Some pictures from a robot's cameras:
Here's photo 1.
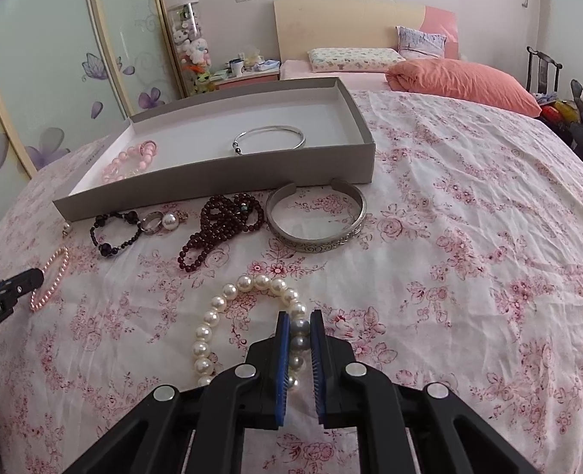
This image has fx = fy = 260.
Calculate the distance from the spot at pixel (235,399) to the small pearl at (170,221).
It comes to 0.152 m.
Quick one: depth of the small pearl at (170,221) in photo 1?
Roughly 0.181 m.
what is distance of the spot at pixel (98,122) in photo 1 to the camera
1.027 m, roughly.
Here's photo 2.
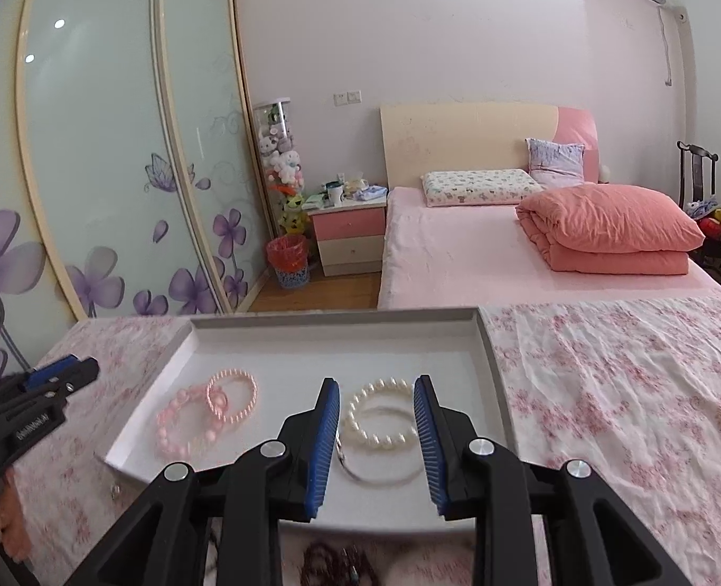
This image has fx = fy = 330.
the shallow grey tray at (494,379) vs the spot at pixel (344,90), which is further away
The spot at pixel (344,90), I'd say.
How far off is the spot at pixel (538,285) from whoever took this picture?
Looks like 0.907 m.
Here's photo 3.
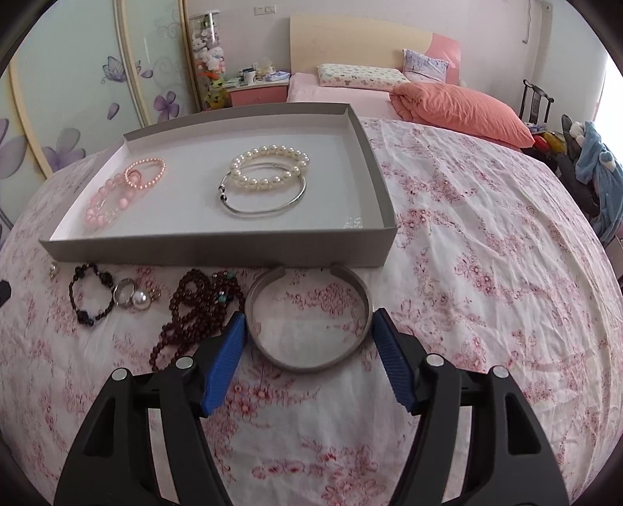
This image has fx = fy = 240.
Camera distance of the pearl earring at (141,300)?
The pearl earring at (141,300) sits about 0.119 m away.
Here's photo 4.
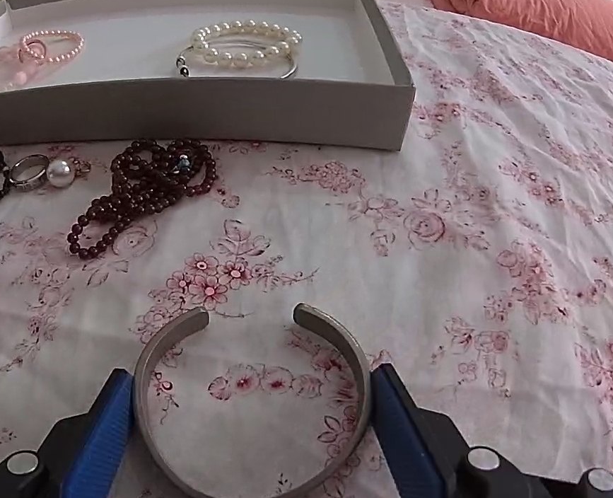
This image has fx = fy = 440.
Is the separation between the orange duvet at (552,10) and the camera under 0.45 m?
no
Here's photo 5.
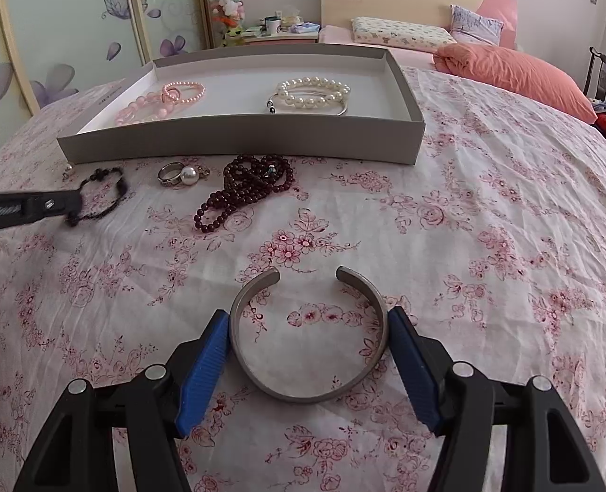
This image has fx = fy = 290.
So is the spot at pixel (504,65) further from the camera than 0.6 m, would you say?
yes
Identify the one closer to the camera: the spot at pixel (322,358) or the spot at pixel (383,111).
The spot at pixel (322,358) is in front.
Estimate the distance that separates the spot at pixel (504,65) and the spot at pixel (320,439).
Straight line: 1.235 m.
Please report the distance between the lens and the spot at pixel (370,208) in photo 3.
That's 0.163 m.
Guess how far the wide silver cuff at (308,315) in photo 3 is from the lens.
About 0.125 m from the camera.
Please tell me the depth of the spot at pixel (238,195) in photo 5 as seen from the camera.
That's 0.166 m.
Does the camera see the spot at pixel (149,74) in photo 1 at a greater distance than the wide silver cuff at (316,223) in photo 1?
yes
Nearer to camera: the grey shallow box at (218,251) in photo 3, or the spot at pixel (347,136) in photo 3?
The grey shallow box at (218,251) in photo 3 is nearer the lens.
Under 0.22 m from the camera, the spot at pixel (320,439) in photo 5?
yes
